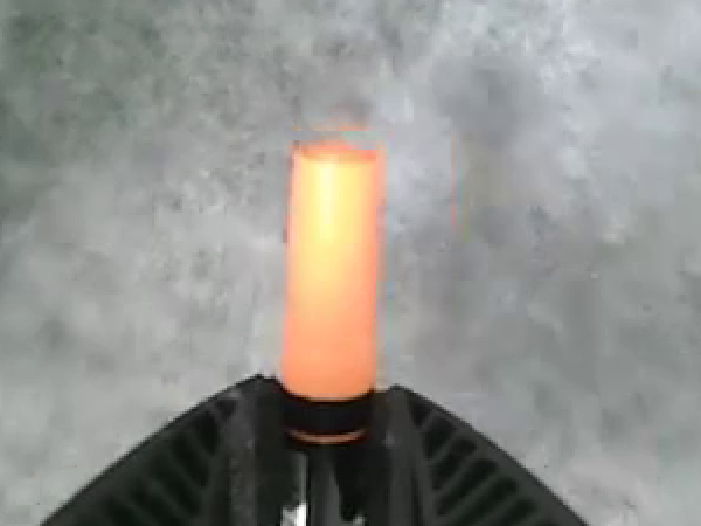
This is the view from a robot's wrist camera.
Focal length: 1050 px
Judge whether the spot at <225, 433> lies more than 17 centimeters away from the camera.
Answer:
No.
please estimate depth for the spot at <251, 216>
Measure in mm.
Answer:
About 147 millimeters.
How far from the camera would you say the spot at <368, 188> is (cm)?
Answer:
About 12 centimeters.
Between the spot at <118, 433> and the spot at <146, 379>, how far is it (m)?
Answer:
About 0.01 meters.
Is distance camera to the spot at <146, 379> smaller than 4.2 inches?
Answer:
No.
